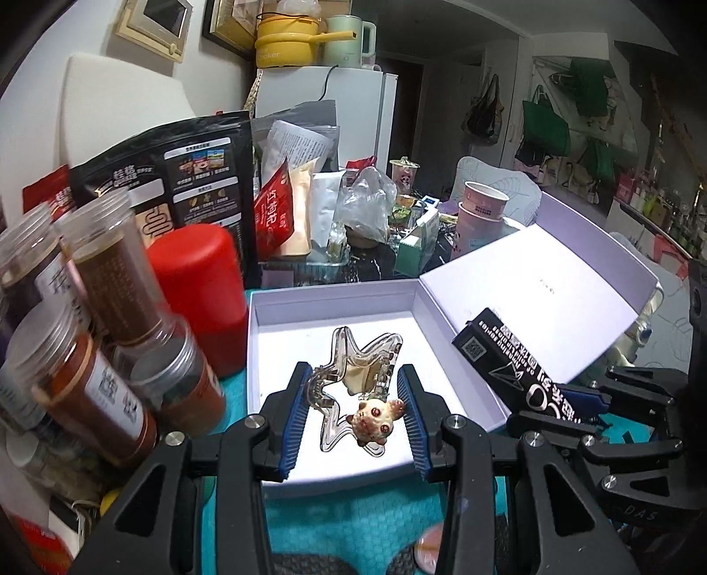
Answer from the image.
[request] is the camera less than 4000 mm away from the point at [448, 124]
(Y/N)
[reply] Y
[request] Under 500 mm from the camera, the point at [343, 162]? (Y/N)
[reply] N
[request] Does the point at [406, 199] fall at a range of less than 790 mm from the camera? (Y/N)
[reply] Y
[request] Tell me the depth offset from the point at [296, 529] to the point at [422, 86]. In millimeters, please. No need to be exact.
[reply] 2534 mm more distance.
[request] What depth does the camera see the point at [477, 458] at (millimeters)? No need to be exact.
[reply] Around 60 mm.
